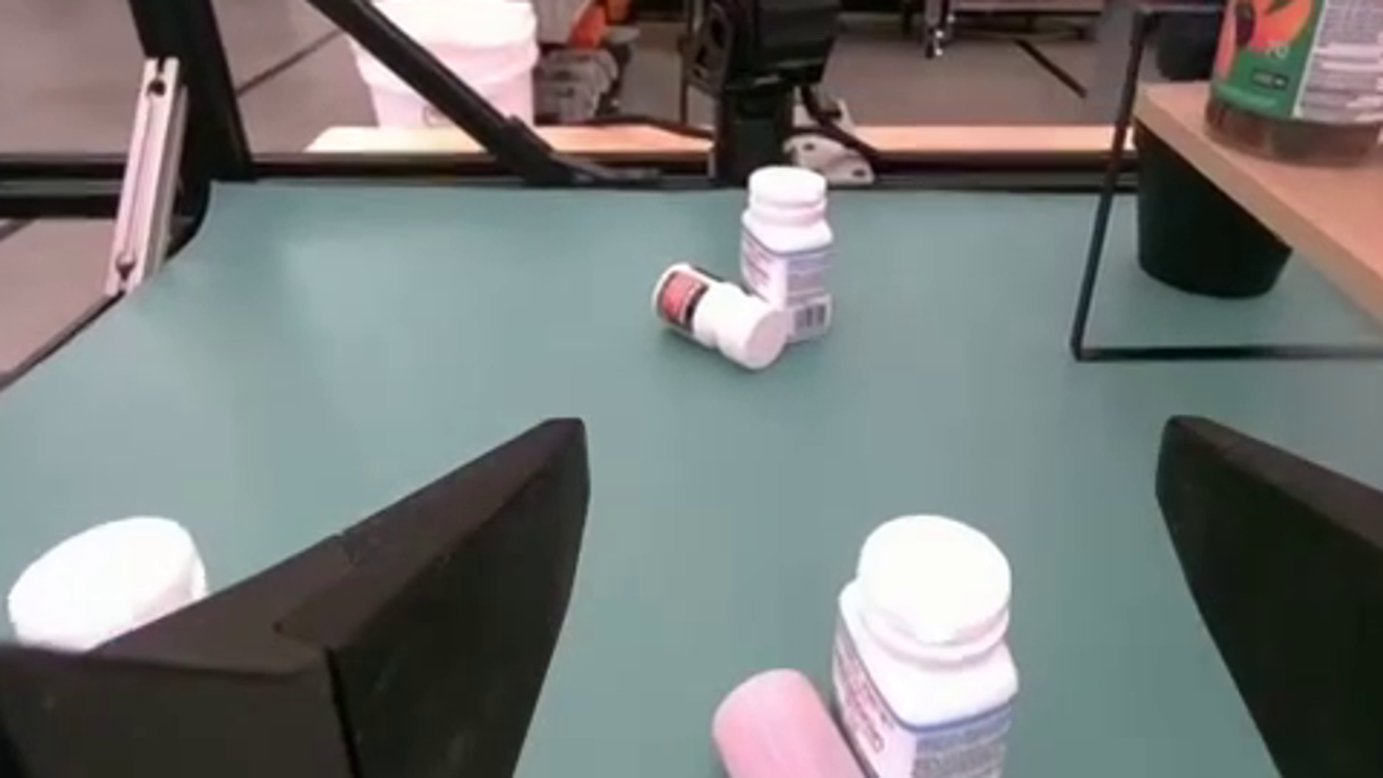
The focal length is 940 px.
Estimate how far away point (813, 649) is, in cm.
31.8
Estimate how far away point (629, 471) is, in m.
0.40
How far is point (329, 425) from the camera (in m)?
0.42
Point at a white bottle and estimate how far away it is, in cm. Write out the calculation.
Pixel: (923, 667)
Edges: (834, 661), (1012, 661)
Size in pixels = 1012 - 834 = 178 px
True size ~ 4.9 cm
Depth = focal length * true size / size in pixels = 940 * 4.9 / 178 = 25.9 cm
